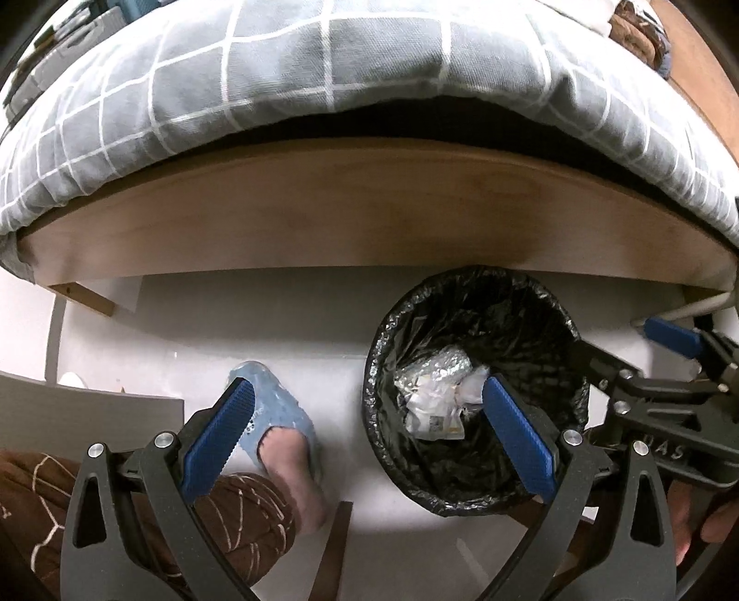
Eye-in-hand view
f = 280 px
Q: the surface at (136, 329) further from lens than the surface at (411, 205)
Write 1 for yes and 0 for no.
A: 1
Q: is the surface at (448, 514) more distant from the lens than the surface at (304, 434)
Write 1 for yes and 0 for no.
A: 0
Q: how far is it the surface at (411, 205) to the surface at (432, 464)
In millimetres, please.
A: 319 mm
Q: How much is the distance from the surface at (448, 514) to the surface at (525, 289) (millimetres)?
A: 269 mm
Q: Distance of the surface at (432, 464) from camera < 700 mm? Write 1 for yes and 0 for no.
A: 1
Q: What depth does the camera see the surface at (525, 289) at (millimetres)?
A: 304 mm
